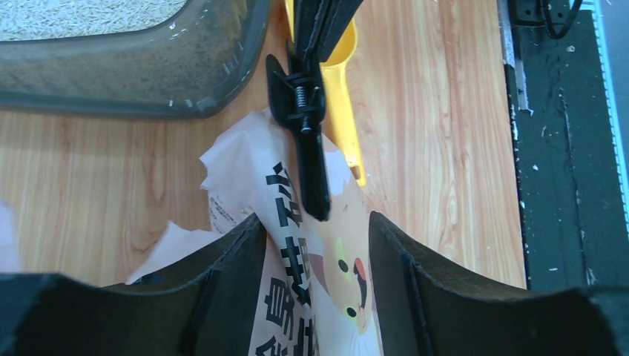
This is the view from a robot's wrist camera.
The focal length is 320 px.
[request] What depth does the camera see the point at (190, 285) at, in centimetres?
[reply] 6.6 centimetres.
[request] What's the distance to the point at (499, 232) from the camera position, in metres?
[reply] Its depth is about 0.326 metres.
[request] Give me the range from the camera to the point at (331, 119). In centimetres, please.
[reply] 28.9 centimetres or so.
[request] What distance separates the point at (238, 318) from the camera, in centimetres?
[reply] It's 9.7 centimetres away.
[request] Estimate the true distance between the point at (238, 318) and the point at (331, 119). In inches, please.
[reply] My estimate is 8.6 inches.
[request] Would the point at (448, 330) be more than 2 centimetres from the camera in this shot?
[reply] Yep.
